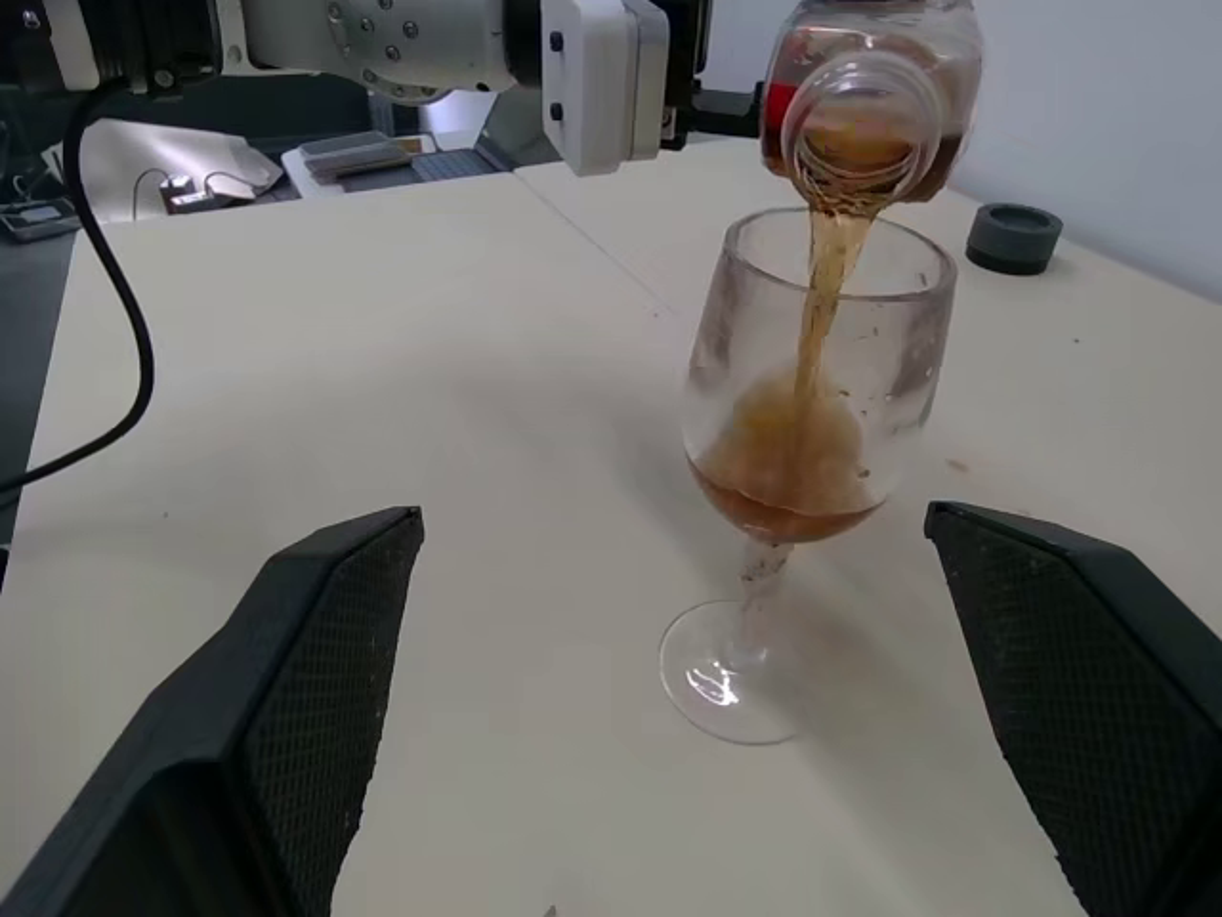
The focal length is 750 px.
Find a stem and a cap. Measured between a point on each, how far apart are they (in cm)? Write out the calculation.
Stem: at (745, 650), depth: about 30.1 cm
Cap: at (1016, 237), depth: about 58.4 cm
Offset in the image plane: about 36.5 cm
Depth offset = 58.4 - 30.1 = 28.3 cm
Total distance = sqrt(offset in the image plane^2 + depth offset^2) = sqrt(36.5^2 + 28.3^2) = 46.2 cm
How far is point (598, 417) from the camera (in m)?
0.429
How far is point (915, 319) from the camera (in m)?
0.191
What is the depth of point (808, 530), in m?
0.226
